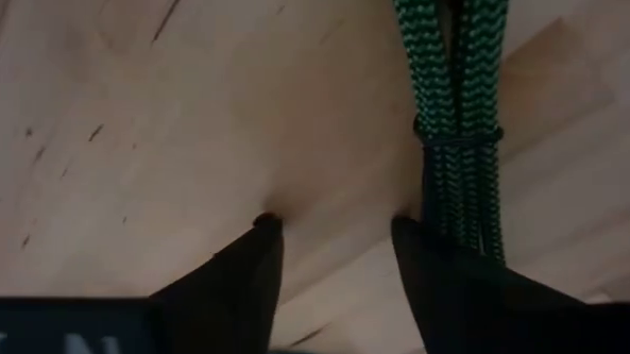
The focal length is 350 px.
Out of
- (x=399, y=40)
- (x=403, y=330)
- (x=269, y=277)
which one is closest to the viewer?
(x=399, y=40)

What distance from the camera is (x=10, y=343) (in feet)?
0.112

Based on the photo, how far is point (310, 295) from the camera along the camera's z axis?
10.4cm

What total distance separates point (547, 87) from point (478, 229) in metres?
0.034

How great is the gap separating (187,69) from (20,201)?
0.058 m

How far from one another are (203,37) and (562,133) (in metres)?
0.072

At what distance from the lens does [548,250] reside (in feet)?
0.294

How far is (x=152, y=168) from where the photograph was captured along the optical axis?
0.077 meters

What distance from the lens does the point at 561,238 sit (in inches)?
3.43

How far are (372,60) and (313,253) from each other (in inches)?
2.10

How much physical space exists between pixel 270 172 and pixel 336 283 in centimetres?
4.3

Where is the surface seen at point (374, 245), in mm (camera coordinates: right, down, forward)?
(16, 18, 92)

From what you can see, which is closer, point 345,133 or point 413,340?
point 345,133

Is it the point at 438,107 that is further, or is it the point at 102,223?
the point at 102,223

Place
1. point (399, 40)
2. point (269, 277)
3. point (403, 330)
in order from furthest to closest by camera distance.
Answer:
point (403, 330) → point (269, 277) → point (399, 40)

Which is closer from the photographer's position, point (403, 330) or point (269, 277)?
point (269, 277)

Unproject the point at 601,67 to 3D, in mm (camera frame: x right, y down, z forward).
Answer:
(52, -20, 61)

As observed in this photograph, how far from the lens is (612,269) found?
95mm

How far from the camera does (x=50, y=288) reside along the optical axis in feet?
0.348

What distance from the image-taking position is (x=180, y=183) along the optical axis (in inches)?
3.11

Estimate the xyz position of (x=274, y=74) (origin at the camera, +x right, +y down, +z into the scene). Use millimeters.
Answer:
(-7, -19, 64)

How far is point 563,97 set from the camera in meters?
0.064

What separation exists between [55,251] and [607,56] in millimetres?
134
